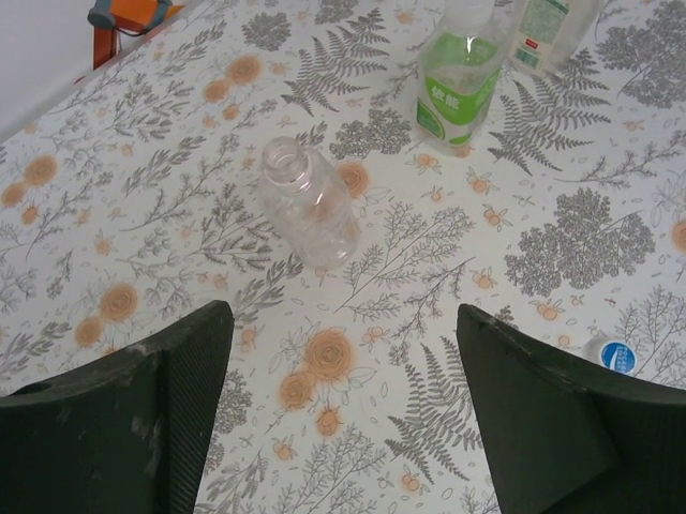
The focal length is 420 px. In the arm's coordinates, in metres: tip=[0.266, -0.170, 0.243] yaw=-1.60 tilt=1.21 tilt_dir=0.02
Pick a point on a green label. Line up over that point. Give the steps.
Green label: at (458, 107)
Where the gripper would land: (382, 367)
Offset right in the image: about 0.073 m
Offset up in the image: about 0.198 m
Image right, in the arm's axes = (cos(yaw), sin(yaw)) = (cos(-1.60), sin(-1.60)) = (-0.029, -1.000)
Image up, in the arm's axes = (-sin(yaw), cos(yaw)) = (1.000, -0.029)
Move = offset right * image right + offset up * image up = 0.073 * (-0.029, -1.000) + 0.198 * (1.000, -0.029) = (0.196, -0.079) m
New position = tip + move = (0.266, -0.170) + (0.196, -0.079) = (0.462, -0.249) m
Length of the move = sqrt(0.196^2 + (-0.079)^2) = 0.211 m
Lined up to begin with (within 0.02 m)? 0.211 >= 0.02, so no
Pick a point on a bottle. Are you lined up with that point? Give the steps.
Bottle: at (303, 193)
Where the gripper would land: (382, 367)
Offset right in the image: about -0.040 m
Offset up in the image: about 0.100 m
Image right, in the arm's axes = (cos(yaw), sin(yaw)) = (cos(-1.60), sin(-1.60)) = (-0.029, -1.000)
Image up, in the arm's axes = (-sin(yaw), cos(yaw)) = (1.000, -0.029)
Move = offset right * image right + offset up * image up = -0.040 * (-0.029, -1.000) + 0.100 * (1.000, -0.029) = (0.101, 0.037) m
New position = tip + move = (0.266, -0.170) + (0.101, 0.037) = (0.367, -0.133) m
Length of the move = sqrt(0.101^2 + 0.037^2) = 0.108 m
Lined up (within 0.02 m)? 0.108 >= 0.02, so no
